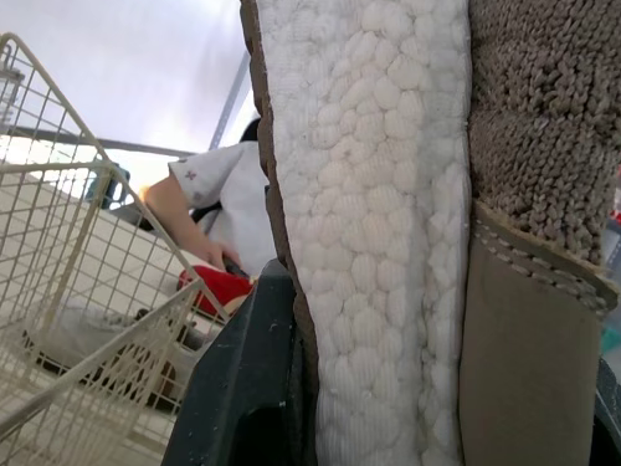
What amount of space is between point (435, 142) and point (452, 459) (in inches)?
1.56

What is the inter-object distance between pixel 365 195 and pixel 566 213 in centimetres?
2.4

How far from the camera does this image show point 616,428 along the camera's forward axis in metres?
0.059

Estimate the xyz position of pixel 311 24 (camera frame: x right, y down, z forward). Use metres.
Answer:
(0.000, -0.030, 0.070)

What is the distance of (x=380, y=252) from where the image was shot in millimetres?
61

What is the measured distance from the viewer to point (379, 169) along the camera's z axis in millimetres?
63

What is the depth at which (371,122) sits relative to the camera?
0.064 metres

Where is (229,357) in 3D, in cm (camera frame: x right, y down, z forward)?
(-1.0, 1.6, 6.3)

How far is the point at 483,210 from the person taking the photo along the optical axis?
2.31 inches

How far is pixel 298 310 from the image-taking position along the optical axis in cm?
6.6

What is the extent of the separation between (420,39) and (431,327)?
0.037 m

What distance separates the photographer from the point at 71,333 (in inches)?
15.09

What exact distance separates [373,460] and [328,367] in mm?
12

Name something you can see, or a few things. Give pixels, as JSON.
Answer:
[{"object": "person", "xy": [221, 199]}]

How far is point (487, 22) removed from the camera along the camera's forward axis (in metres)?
0.061
